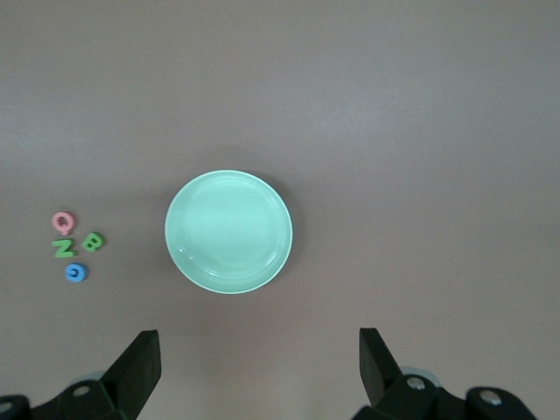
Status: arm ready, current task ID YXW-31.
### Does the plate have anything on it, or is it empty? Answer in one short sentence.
The plate is empty.

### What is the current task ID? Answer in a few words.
YXW-31

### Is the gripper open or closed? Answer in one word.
Open

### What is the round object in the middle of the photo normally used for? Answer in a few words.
Serving food

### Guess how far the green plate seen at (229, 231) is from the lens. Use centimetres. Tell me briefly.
The camera sees the green plate seen at (229, 231) at a depth of 54.8 cm.

